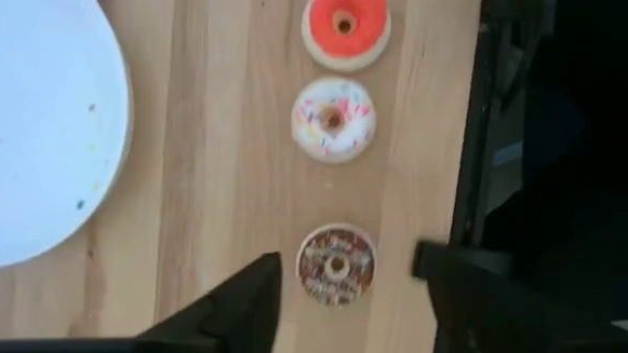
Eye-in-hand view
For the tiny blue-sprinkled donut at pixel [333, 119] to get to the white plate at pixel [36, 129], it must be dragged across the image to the left.
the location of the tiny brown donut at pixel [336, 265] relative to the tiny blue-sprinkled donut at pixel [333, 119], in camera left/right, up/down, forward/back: 0.1 inches right, 3.5 inches down and 0.5 inches forward
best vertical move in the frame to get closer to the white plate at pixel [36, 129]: up
